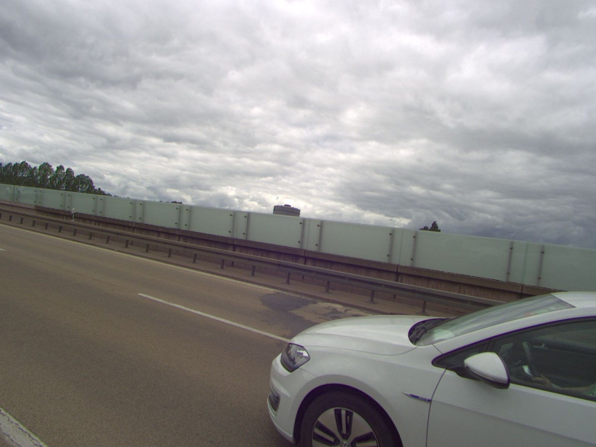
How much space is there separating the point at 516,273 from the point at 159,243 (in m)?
11.5

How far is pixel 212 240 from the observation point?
13.9 m

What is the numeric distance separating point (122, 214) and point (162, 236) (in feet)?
9.76

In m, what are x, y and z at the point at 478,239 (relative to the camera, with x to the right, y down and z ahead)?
(4.63, 0.39, 9.52)

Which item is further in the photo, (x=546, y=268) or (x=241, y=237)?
(x=241, y=237)

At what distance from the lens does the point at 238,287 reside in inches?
383

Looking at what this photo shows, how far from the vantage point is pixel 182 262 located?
12911mm

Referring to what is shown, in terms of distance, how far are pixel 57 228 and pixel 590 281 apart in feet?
74.4

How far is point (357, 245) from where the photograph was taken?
36.6 feet

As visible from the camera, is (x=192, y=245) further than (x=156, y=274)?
Yes

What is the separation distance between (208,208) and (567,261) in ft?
37.1

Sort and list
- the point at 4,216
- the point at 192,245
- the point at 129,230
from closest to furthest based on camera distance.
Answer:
1. the point at 192,245
2. the point at 129,230
3. the point at 4,216

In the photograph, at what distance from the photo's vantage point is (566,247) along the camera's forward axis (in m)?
8.59

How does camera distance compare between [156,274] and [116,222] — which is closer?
[156,274]

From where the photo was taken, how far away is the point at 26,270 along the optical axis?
785 centimetres

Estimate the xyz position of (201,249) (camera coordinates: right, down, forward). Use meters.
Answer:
(-3.31, 0.86, 12.53)

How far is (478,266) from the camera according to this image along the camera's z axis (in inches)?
375

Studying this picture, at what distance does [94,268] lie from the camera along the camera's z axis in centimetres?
949

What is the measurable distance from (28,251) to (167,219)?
5.41 meters

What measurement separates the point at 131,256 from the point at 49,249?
99.1 inches

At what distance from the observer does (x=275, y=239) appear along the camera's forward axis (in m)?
12.8

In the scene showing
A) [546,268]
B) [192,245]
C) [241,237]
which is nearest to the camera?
[546,268]

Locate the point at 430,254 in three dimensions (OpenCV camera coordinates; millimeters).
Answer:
(3612, 808, 10088)
